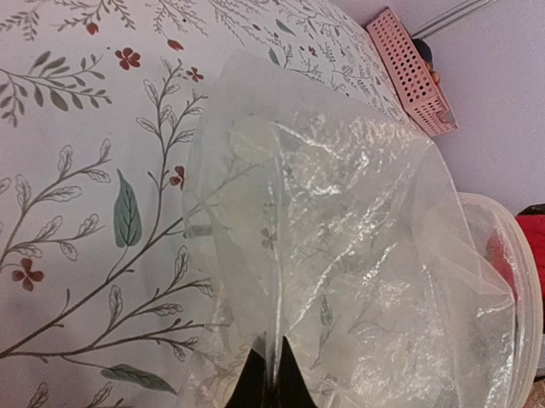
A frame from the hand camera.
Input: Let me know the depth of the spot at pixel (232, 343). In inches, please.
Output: about 5 inches
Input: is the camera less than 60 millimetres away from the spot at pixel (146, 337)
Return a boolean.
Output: false
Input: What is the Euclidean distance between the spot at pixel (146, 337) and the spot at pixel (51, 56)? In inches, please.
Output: about 6 inches
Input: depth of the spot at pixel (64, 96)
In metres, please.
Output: about 0.11 metres
